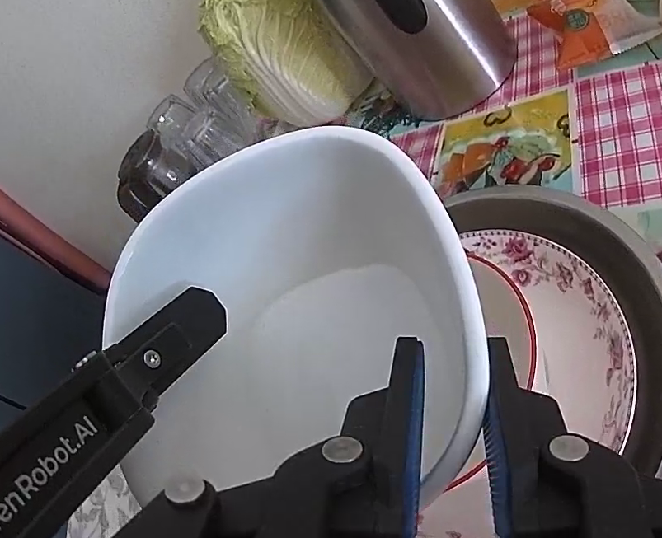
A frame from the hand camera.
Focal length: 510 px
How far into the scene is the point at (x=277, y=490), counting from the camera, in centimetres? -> About 7.3 centimetres from the camera.
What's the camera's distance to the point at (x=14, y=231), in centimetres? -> 134.3 centimetres or so.
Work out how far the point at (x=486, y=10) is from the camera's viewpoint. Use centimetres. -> Roughly 36.7 centimetres from the viewpoint.
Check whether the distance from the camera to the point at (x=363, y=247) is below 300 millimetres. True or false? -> true
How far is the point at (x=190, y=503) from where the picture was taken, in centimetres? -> Approximately 7.1 centimetres.
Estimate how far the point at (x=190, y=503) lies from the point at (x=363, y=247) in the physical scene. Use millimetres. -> 111 millimetres
